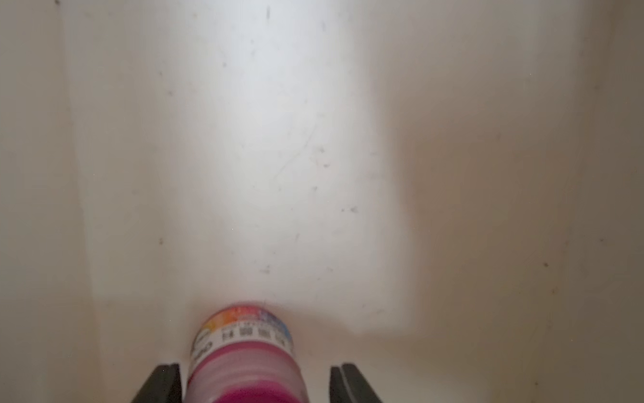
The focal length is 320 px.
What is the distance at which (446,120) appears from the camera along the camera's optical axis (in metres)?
0.113

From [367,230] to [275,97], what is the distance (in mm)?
51

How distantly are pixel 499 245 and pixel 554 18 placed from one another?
69 mm

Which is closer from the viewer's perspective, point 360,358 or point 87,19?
point 87,19

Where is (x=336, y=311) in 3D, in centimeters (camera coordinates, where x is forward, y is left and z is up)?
(11.7, -0.4, -3.6)

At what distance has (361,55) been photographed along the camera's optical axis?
0.100 metres

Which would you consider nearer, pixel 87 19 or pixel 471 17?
pixel 87 19

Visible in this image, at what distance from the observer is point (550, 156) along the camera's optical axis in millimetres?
127

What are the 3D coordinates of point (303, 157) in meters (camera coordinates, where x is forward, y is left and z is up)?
(0.103, 0.007, 0.013)

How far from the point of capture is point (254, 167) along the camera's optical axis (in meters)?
0.099

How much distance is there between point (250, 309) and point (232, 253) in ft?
0.060

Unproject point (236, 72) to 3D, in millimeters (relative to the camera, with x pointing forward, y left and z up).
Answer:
(91, 25, 35)

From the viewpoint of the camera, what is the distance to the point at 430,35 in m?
0.104

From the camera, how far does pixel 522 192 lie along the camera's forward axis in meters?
0.127

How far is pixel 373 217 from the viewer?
0.114 metres

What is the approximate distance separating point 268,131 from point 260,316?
5.5 centimetres

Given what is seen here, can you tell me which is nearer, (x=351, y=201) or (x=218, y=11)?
(x=218, y=11)

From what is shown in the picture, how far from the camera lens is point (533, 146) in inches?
4.89

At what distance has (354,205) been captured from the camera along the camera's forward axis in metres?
0.111

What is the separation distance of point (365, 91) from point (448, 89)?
0.088 ft

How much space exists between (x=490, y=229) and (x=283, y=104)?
84 millimetres
